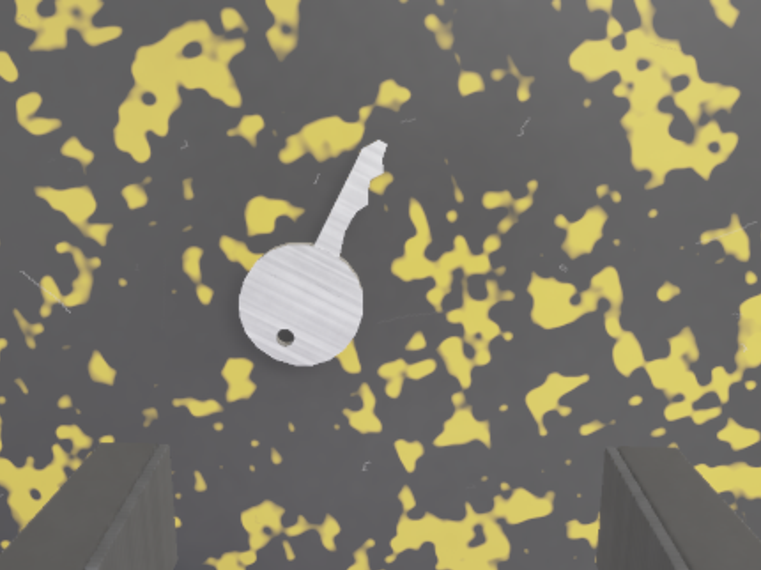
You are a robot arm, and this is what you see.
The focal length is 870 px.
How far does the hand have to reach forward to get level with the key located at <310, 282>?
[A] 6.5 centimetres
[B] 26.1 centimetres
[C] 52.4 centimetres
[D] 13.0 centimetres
[A] 6.5 centimetres
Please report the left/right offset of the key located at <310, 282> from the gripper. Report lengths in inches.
left: 0.6 inches
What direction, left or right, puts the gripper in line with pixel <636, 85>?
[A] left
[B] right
[B] right
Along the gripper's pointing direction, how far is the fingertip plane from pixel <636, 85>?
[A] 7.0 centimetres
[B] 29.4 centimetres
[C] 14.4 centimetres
[A] 7.0 centimetres
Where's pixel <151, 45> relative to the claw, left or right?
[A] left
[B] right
[A] left
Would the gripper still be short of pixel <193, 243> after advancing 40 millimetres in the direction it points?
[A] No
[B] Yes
[B] Yes
